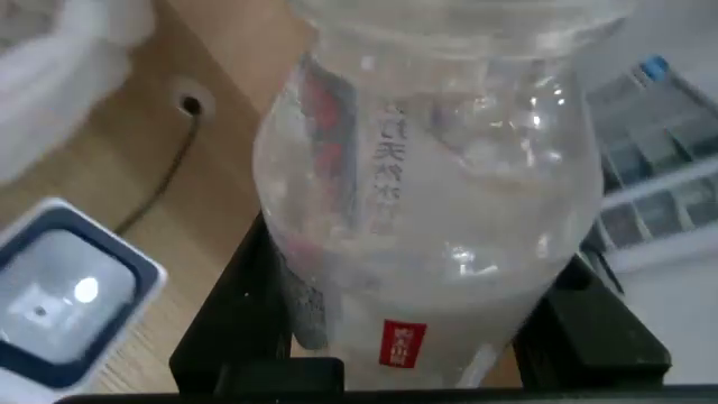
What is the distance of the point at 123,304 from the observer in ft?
0.874

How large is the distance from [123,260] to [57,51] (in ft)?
0.524

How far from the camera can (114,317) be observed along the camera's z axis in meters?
0.261

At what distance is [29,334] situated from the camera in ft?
0.745

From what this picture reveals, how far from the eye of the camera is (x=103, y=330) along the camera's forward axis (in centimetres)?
25.3

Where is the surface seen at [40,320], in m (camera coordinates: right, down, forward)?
(-0.202, 0.077, 0.233)

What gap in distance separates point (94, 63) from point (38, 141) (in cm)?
8.4

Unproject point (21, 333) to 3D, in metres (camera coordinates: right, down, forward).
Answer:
(-0.207, 0.082, 0.225)

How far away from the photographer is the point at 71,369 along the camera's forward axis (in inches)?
9.24

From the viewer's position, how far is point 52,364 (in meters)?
0.230

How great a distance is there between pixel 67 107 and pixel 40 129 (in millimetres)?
29

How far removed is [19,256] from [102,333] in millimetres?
72

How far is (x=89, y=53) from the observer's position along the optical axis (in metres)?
0.291

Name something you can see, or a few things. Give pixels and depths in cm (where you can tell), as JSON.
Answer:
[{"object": "clear water bottle", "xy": [426, 214]}, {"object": "scanner", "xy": [62, 297], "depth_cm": 24.4}]

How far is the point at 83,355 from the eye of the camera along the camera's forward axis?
0.793 feet
